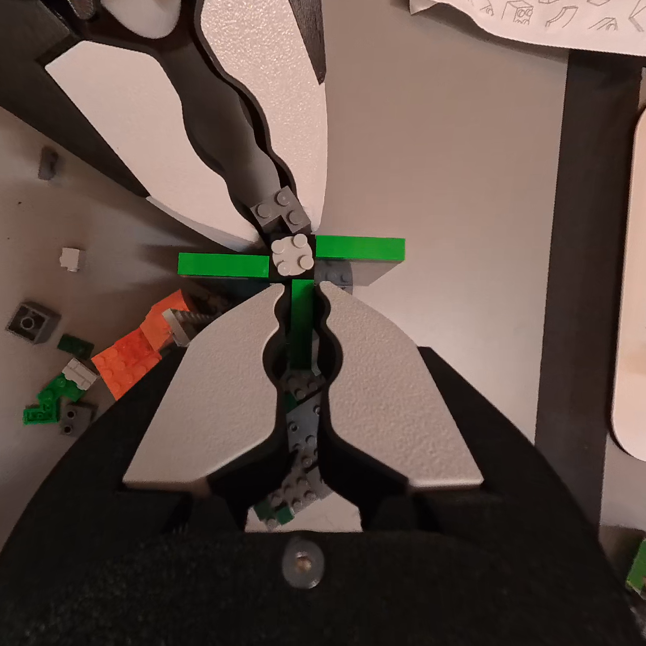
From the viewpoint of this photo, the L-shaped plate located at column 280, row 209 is 12.6 centimetres away.
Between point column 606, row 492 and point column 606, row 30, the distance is 27.0 centimetres.
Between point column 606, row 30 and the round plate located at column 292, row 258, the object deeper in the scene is point column 606, row 30.
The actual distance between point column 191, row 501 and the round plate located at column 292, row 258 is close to 8.4 centimetres.
